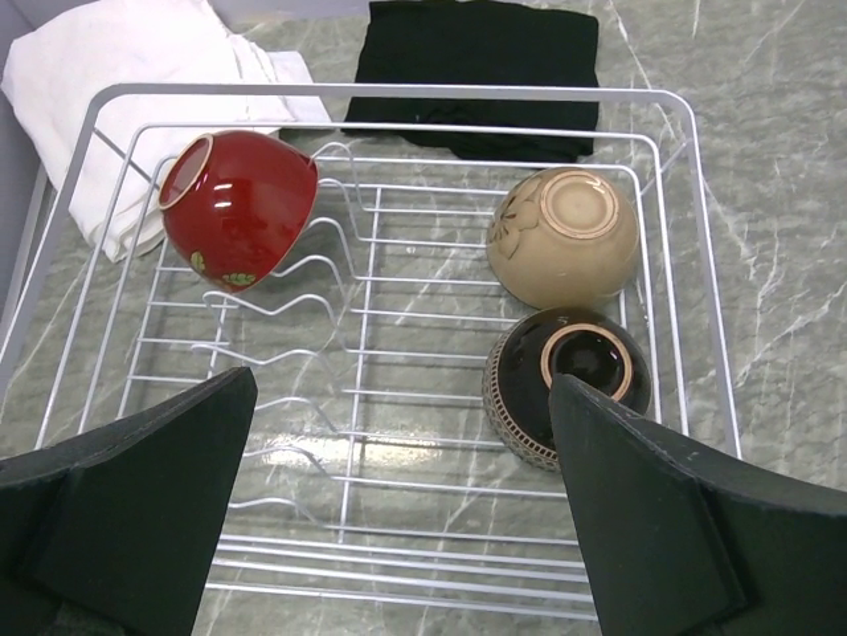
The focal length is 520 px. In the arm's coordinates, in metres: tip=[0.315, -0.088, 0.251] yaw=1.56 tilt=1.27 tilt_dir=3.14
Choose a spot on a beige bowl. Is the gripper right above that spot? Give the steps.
Beige bowl: at (563, 232)
Going straight down, the gripper lands at: (422, 471)
Gap right in the image ≈ 0.091 m
Gap up in the image ≈ 0.142 m
Image right, in the arm's axes = (cos(yaw), sin(yaw)) = (cos(1.56), sin(1.56)) = (0.011, 1.000)
Image up, in the arm's axes = (-sin(yaw), cos(yaw)) = (-1.000, 0.011)
Move = gap right · image right + gap up · image up = 0.091 · (0.011, 1.000) + 0.142 · (-1.000, 0.011) = (-0.141, 0.093) m
Target = tip + move = (0.315, -0.088) + (-0.141, 0.093) = (0.174, 0.005) m
Length of the move = √((-0.141)² + 0.093²) = 0.169 m
Lined up (within 0.02 m)? 0.169 ≥ 0.02, so no
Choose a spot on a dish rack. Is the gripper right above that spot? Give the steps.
Dish rack: at (377, 493)
Going straight down, the gripper lands at: (422, 471)
Gap right in the image ≈ -0.031 m
Gap up in the image ≈ -0.015 m
Image right, in the arm's axes = (cos(yaw), sin(yaw)) = (cos(1.56), sin(1.56)) = (0.011, 1.000)
Image up, in the arm's axes = (-sin(yaw), cos(yaw)) = (-1.000, 0.011)
Move = gap right · image right + gap up · image up = -0.031 · (0.011, 1.000) + (-0.015) · (-1.000, 0.011) = (0.015, -0.031) m
Target = tip + move = (0.315, -0.088) + (0.015, -0.031) = (0.330, -0.119) m
Length of the move = √(0.015² + (-0.031)²) = 0.034 m
Lined up (within 0.02 m)? 0.034 ≥ 0.02, so no
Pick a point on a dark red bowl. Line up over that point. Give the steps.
Dark red bowl: at (240, 191)
Going straight down, the gripper lands at: (422, 471)
Gap right in the image ≈ -0.113 m
Gap up in the image ≈ 0.154 m
Image right, in the arm's axes = (cos(yaw), sin(yaw)) = (cos(1.56), sin(1.56)) = (0.011, 1.000)
Image up, in the arm's axes = (-sin(yaw), cos(yaw)) = (-1.000, 0.011)
Move = gap right · image right + gap up · image up = -0.113 · (0.011, 1.000) + 0.154 · (-1.000, 0.011) = (-0.155, -0.111) m
Target = tip + move = (0.315, -0.088) + (-0.155, -0.111) = (0.160, -0.199) m
Length of the move = √((-0.155)² + (-0.111)²) = 0.191 m
Already lined up (within 0.02 m)? 0.191 ≥ 0.02, so no
